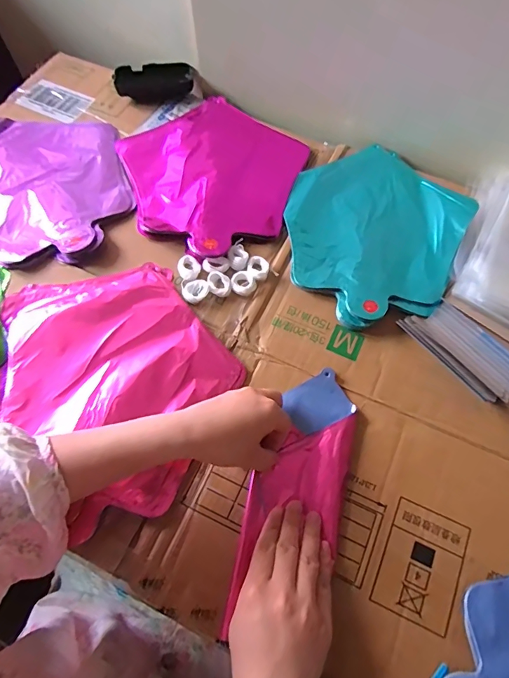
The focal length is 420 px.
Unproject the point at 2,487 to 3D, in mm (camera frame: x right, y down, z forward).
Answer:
(-169, 100, 278)

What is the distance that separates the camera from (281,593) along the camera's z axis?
0.314 meters

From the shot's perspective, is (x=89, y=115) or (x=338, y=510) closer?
(x=338, y=510)

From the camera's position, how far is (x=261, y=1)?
53.9 cm

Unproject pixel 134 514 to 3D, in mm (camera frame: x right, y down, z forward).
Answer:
(-110, 162, 384)

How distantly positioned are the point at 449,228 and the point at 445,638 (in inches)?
16.39

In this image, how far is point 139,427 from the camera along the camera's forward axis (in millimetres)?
307

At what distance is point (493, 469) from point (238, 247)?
350mm

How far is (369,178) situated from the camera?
545 millimetres

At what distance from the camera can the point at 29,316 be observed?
459 millimetres

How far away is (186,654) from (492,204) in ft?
2.060

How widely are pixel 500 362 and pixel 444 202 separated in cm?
21.3

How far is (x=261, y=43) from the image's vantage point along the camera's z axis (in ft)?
1.882

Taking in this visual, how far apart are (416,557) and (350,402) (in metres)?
0.146

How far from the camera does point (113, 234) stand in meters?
0.502

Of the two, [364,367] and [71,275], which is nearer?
[364,367]

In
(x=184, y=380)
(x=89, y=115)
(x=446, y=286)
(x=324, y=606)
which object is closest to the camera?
(x=324, y=606)

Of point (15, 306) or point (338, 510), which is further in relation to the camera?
point (15, 306)

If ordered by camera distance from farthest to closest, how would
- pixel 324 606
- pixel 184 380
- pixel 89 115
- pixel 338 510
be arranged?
pixel 89 115, pixel 184 380, pixel 338 510, pixel 324 606

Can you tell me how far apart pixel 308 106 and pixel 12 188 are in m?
0.428

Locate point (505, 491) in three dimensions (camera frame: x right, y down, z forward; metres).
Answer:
(0.234, 0.142, 0.388)

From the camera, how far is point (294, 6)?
54.8 cm

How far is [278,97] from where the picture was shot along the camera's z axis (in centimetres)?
61.9
